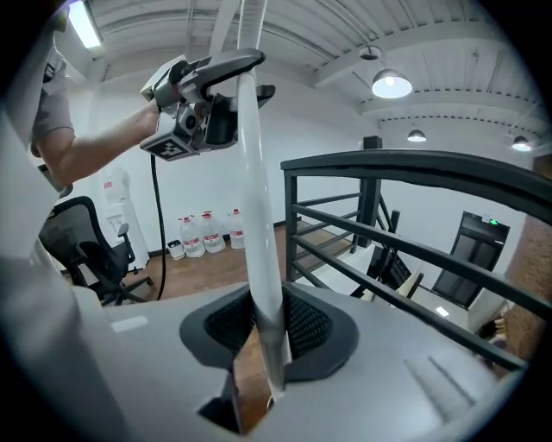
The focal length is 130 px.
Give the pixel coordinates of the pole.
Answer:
[254, 217]

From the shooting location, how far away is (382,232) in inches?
12.30

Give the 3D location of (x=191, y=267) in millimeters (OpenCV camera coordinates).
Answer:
(-964, 579, 1353)

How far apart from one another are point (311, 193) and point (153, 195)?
267.3cm

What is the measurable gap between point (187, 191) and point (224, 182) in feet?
1.715

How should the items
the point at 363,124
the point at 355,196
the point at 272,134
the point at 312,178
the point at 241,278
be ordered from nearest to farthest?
the point at 355,196 < the point at 241,278 < the point at 272,134 < the point at 312,178 < the point at 363,124

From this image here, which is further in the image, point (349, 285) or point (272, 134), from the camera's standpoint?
point (272, 134)

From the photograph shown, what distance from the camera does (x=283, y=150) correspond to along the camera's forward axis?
2.004 meters

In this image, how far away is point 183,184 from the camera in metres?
1.500

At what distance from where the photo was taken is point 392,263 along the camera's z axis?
3234 mm

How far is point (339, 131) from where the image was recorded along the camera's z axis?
8.104 ft

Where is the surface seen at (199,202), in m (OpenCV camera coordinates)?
(-1.019, -0.223, 1.667)

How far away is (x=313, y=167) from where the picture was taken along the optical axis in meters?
0.479

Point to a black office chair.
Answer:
(87,243)

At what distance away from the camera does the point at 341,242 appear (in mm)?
1433

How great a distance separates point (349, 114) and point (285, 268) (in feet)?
12.514

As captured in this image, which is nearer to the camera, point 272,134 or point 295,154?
point 272,134

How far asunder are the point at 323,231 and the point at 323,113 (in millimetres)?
2368

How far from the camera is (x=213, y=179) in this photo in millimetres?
1671
